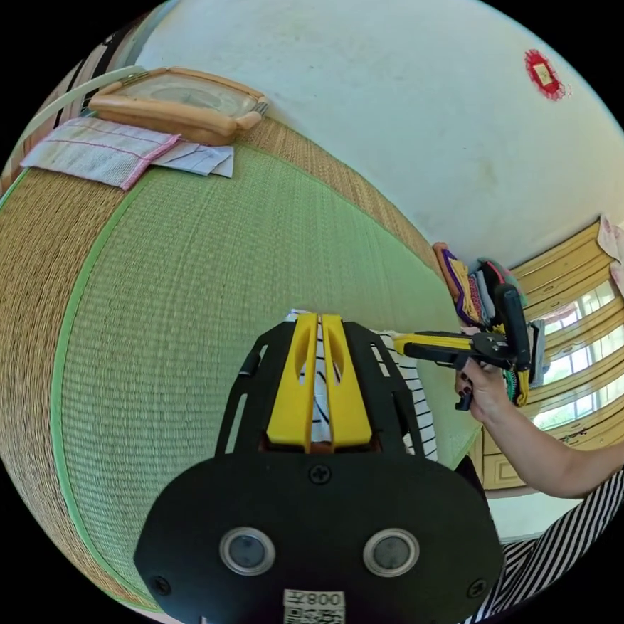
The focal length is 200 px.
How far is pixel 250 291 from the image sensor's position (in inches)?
9.61

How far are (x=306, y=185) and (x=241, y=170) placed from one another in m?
0.165

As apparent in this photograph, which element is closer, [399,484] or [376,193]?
[399,484]

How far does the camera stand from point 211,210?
25.0cm

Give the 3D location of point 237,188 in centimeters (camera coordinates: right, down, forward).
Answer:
(-12.9, -21.2, 29.6)

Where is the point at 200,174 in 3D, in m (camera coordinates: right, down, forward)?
(-0.184, -0.227, 0.258)

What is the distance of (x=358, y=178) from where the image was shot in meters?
0.685

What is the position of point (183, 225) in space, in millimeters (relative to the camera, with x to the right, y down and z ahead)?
(-166, -113, 217)

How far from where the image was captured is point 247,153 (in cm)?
34.9

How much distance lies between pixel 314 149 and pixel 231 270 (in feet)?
2.006

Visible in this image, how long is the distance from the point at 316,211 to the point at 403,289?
31.6 centimetres

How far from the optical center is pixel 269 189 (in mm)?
344

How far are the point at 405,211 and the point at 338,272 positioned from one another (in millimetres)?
816

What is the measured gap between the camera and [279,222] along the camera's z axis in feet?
1.070

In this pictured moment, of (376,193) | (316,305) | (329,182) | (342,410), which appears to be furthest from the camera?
(376,193)

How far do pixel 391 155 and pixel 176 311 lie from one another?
2.921ft

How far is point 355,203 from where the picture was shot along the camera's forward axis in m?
0.561

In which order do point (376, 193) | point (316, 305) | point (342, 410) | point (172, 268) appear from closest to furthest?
point (342, 410) → point (172, 268) → point (316, 305) → point (376, 193)

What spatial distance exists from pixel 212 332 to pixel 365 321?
0.265 metres

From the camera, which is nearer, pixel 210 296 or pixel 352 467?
pixel 352 467

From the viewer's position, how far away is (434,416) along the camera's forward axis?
0.400 meters

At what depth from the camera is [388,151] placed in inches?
24.12

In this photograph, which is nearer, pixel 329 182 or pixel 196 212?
pixel 196 212
